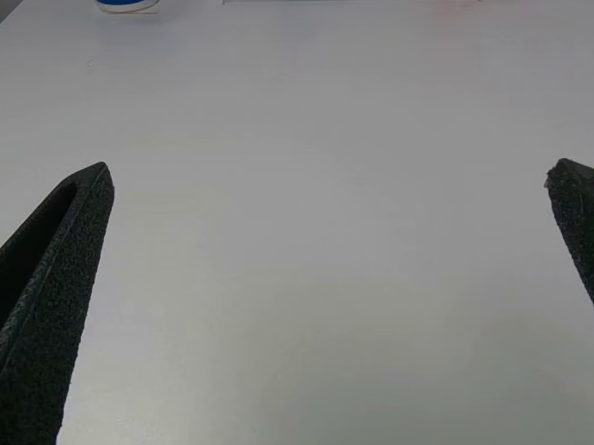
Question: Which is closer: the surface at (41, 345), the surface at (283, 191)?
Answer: surface at (41, 345)

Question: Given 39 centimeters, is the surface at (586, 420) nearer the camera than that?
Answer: yes

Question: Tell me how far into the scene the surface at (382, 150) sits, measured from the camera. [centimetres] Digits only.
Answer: 33.8

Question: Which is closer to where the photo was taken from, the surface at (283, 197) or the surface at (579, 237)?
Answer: surface at (579, 237)

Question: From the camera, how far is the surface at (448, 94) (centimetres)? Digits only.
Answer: 38.2

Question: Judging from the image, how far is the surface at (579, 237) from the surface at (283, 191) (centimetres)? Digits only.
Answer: 21.5

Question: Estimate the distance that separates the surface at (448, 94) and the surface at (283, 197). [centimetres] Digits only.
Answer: 15.3

